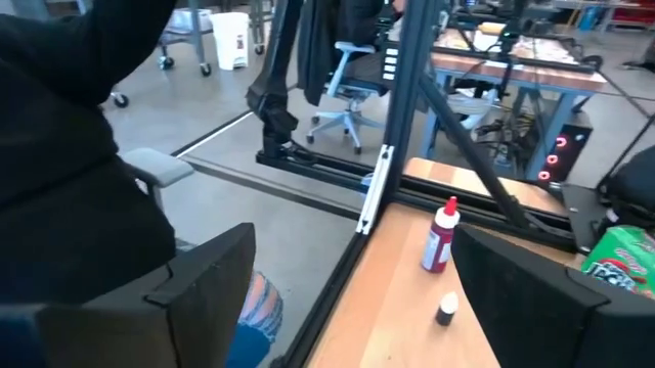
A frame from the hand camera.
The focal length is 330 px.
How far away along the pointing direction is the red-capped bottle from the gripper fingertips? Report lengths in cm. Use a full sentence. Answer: The forward distance from the fingertips along the gripper's pointing direction to the red-capped bottle is 28.6 centimeters.
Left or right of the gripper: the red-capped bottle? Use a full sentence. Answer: With the gripper as reference, the red-capped bottle sits to the right.
